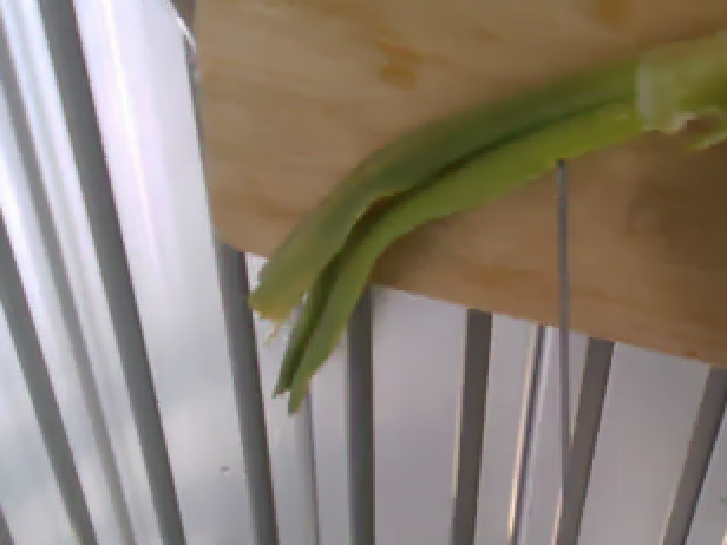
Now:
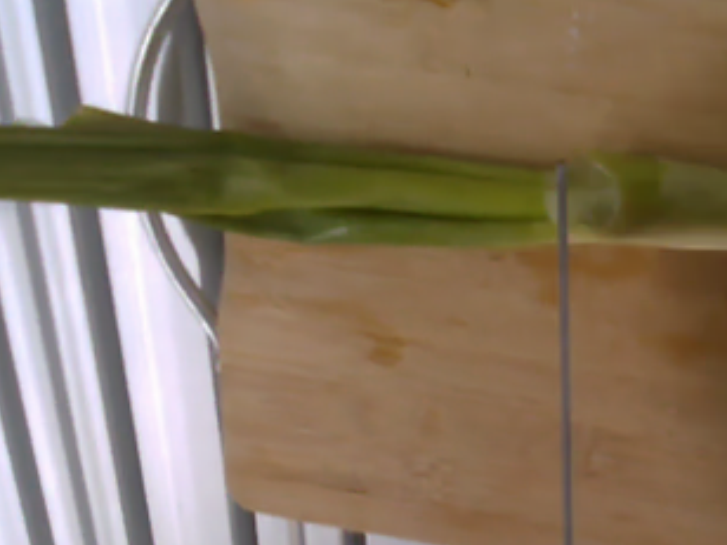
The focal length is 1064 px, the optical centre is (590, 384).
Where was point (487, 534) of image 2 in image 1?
[509, 293]
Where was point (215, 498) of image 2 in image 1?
[198, 227]
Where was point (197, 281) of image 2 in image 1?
out of view
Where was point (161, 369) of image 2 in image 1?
[130, 75]
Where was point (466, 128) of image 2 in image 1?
out of view
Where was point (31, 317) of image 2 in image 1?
out of view
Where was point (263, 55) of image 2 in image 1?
out of view
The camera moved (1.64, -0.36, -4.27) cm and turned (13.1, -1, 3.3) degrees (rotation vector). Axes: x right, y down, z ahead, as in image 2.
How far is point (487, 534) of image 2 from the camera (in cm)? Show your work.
Same point in image 1: (509, 293)
Lens distortion: small
With the camera's turn undone = (509, 293) rotated by (-13.1, 1, -3.3) degrees = (529, 542)
Disparity in x = 529 - 487 = 42 px
Pixels from centre = 529 - 590 = -61 px
Depth = (focal length × move right - pixels from centre × move ahead) / disparity = (1064 × 1.64 - (-61) × (-4.27)) / 42 = (1744.96 - 260.47) / 42 = 1484.49 / 42 = 35.3 cm
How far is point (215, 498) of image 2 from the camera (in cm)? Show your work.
Same point in image 1: (198, 227)
Lens distortion: small
With the camera's turn undone = (198, 227) rotated by (-13.1, 1, -3.3) degrees = (220, 494)
Disparity in x = 220 - 215 = 5 px, too small to triangulate
Depth ≈ 37.3 cm
